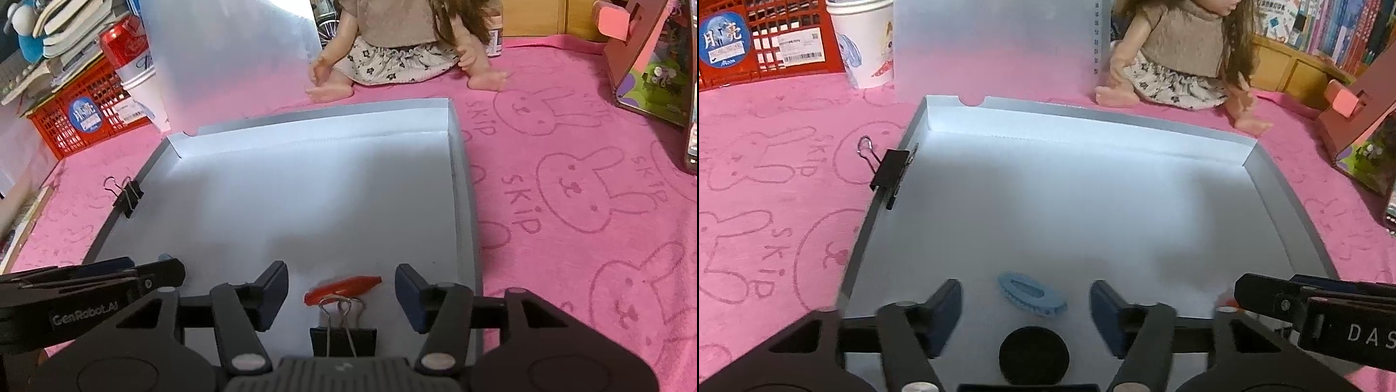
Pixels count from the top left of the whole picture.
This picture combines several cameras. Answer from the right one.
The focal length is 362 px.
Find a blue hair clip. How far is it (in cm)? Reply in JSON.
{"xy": [1030, 293], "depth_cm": 18.5}
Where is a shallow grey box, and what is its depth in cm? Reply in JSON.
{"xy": [870, 228], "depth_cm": 18.1}
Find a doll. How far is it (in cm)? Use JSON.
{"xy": [1184, 40], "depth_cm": 34.2}
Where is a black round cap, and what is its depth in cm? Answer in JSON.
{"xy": [1034, 354], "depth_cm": 16.3}
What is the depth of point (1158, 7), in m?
0.329
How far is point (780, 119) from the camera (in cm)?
28.8
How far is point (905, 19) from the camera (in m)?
0.298
